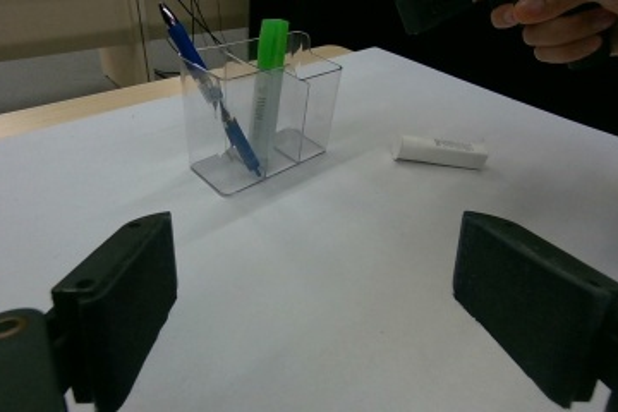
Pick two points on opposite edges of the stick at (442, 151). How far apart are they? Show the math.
Actual size ≈ 9.0 cm
Opposite edges: (394, 146), (486, 157)
Size in pixels = √((486 - 394)² + (157 - 146)²) = 93 px
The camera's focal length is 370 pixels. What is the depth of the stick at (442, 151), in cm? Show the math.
Distance = focal length · actual size / size in pixels = 370 · 9.0 / 93 = 35.8 cm
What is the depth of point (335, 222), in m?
0.30
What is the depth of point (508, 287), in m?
0.08
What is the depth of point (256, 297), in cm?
23.9
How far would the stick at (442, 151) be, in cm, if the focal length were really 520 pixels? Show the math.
Distance = focal length · actual size / size in pixels = 520 · 9.0 / 93 = 50.3 cm
